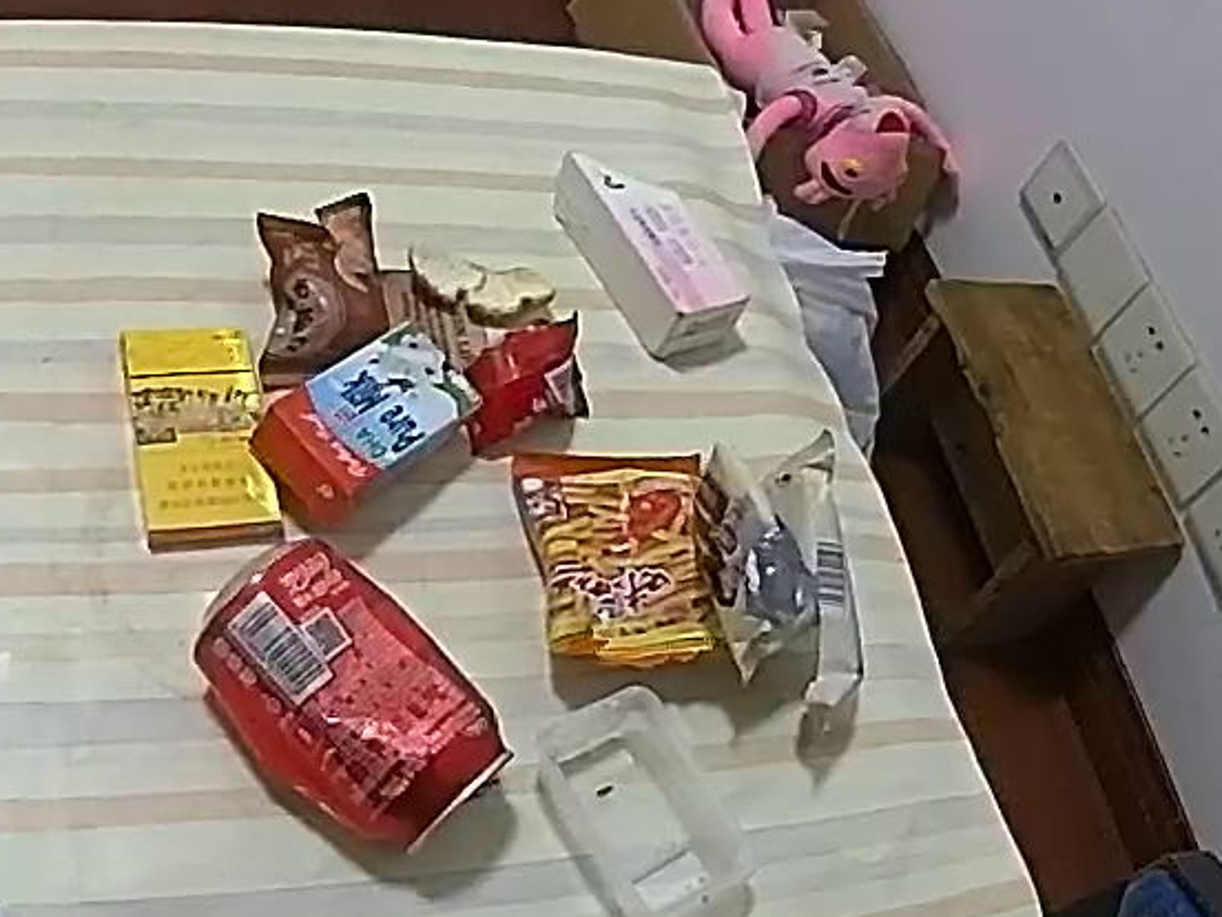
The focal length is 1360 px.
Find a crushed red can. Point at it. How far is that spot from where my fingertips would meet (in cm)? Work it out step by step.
Where the fingertips would meet: pixel (550, 821), depth ≈ 13.1 cm
Crushed red can: pixel (348, 698), depth ≈ 45.7 cm
Forward = object depth - fingertip depth = 45.7 - 13.1 = 32.6 cm
Right of the fingertips ≈ -7.0 cm
Down from the fingertips ≈ 4.4 cm
Straight-line distance = sqrt(forward^2 + right^2 + down^2) = sqrt(32.6^2 + (-7.0)^2 + 4.4^2) = 33.6 cm
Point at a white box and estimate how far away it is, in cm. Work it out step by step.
Pixel: (658, 255)
Opposite edges: (589, 156), (723, 354)
Size in pixels = sqrt((723 - 589)^2 + (354 - 156)^2) = 239 px
Physical size ≈ 12.1 cm
Depth = focal length * physical size / size in pixels = 1360 * 12.1 / 239 = 68.9 cm
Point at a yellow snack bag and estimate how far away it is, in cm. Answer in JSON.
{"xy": [625, 554], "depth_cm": 56.5}
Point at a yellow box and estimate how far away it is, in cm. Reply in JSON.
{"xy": [189, 433], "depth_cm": 54.4}
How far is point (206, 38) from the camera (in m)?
0.696
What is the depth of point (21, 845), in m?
0.440
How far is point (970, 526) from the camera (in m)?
1.264
